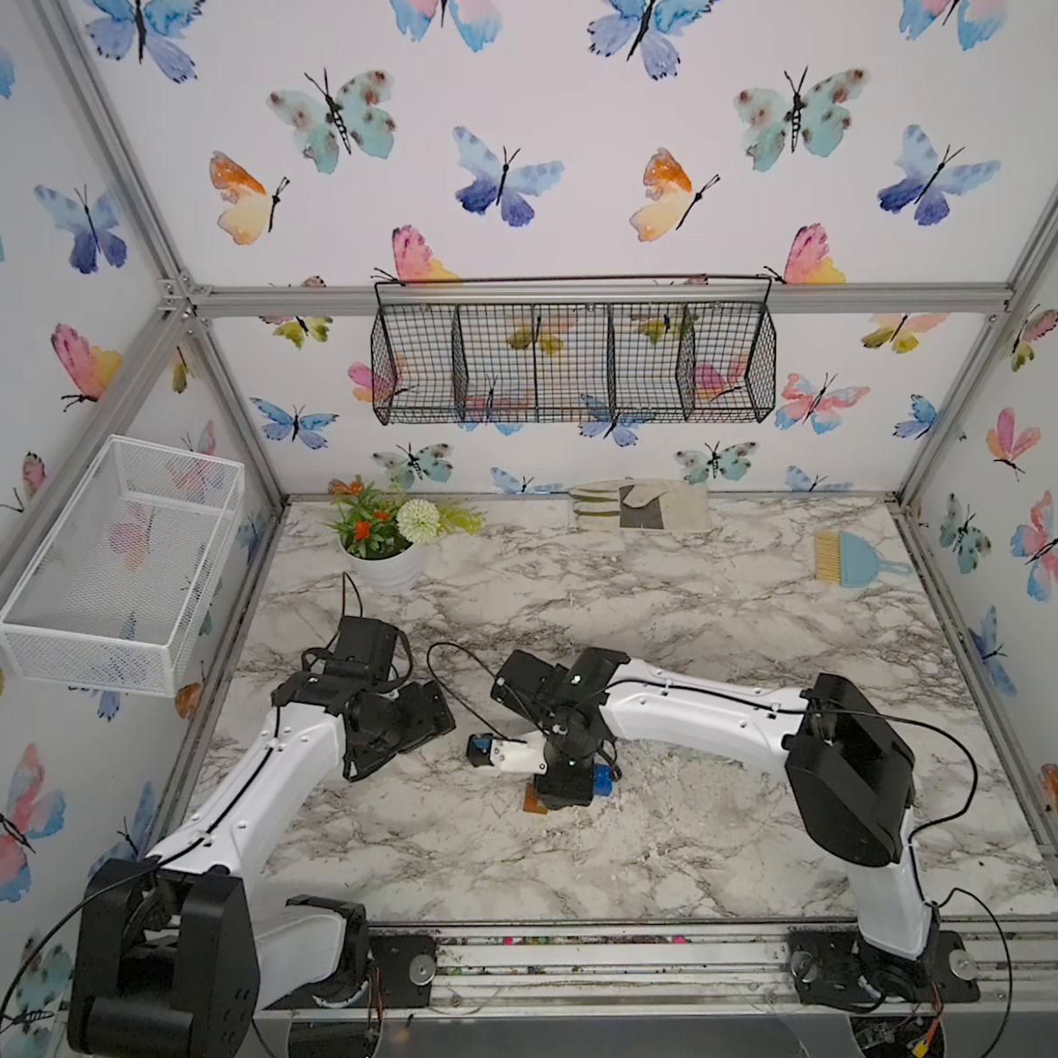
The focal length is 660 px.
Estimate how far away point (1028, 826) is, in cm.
87.0
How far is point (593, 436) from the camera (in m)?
1.18
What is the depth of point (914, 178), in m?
0.86
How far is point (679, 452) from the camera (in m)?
1.21
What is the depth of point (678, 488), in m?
1.25
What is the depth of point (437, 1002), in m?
0.74
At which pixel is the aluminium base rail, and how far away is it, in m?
(625, 973), 0.764 m
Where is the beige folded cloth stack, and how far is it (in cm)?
(678, 505), 122.6 cm
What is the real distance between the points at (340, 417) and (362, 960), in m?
0.82
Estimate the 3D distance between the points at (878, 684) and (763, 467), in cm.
44.3
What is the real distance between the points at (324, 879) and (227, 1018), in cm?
43.3
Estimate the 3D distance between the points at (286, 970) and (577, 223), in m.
0.91
